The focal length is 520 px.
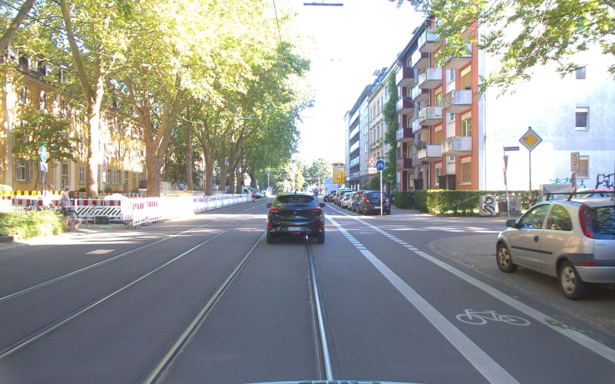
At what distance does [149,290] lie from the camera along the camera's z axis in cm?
805

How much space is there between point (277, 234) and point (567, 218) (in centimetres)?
784

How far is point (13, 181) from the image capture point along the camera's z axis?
39513mm

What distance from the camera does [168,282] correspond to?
863 centimetres

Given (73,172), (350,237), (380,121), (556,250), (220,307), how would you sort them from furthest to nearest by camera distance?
1. (380,121)
2. (73,172)
3. (350,237)
4. (556,250)
5. (220,307)

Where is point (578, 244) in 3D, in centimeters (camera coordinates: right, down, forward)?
(390, 78, 759)

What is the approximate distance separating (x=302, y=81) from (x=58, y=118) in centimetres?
3139

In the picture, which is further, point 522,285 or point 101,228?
point 101,228

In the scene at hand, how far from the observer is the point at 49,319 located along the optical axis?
6325 millimetres

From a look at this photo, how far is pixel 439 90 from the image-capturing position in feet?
130

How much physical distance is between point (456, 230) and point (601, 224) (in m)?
12.2

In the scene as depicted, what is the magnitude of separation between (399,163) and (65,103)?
101ft

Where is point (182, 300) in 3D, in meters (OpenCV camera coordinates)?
(-1.83, 1.49, 7.27)

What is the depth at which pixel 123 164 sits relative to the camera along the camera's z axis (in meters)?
64.0

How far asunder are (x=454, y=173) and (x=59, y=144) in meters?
29.0

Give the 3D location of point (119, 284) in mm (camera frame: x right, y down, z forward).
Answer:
(-3209, 1507, 8606)

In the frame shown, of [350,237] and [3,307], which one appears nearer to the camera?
[3,307]

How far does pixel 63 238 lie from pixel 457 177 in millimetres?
25308

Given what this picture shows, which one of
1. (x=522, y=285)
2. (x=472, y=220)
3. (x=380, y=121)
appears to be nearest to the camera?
(x=522, y=285)

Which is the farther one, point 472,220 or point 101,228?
point 472,220

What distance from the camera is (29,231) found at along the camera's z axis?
16.7 metres

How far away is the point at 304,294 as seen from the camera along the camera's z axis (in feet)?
25.0

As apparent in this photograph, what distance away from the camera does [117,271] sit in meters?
9.91
